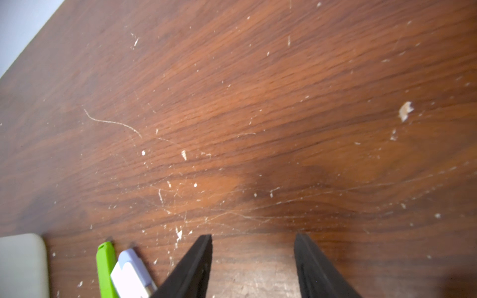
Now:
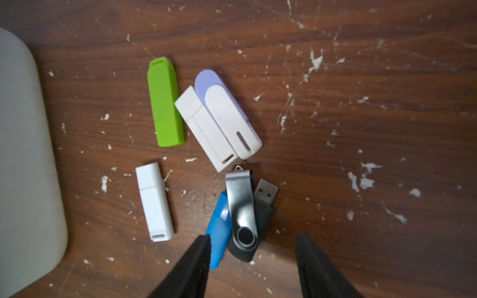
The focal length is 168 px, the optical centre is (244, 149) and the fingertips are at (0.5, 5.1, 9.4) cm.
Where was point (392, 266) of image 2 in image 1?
out of view
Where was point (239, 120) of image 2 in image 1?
[141, 287]
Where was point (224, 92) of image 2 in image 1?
[132, 267]
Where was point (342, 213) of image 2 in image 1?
out of view
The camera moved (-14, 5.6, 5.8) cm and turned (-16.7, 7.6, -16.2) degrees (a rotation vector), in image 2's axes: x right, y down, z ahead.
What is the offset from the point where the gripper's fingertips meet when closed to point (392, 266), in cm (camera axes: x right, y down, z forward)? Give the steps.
Same point in image 1: out of view, so can't triangulate
Depth by eye ~ 9.6 cm
Right of the camera ~ 8.4 cm
Down from the camera ~ 6.2 cm
From the fingertips = (right, down, depth) - fingertips = (8.4, 6.2, 9.6) - (0.5, 5.1, 9.4) = (7.9, 1.1, 0.2) cm
If I closed now, would that point be between the fingertips? no
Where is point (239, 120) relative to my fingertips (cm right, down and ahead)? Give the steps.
Same point in image 1: (141, 287)
Lens distortion: small
Corrected for the turn = (141, 287) rotated by (16.7, -7.6, 16.2) degrees = (100, 196)
Parallax in x = 100 - 239 = -139 px
Pixels from centre = 100 - 244 = -144 px
Depth = (focal length * move right - pixels from centre * move ahead) / parallax = (168 * (-14) - (-144) * 5.8) / (-139) = (-2352 - (-835.2)) / (-139) = -1516.8 / (-139) = 10.9 cm
Right of the camera = (x - centre x) * depth / focal length = (239 - 244) * 10.9 / 168 = -0.3 cm
Down from the camera = (y - centre y) * depth / focal length = (120 - 149) * 10.9 / 168 = -1.9 cm
From the fingertips = (right, down, depth) - fingertips = (-0.3, -1.9, 10.9) - (0.5, 5.1, 9.4) = (-0.8, -7.0, 1.5) cm
If I closed now, would that point be between the fingertips? no
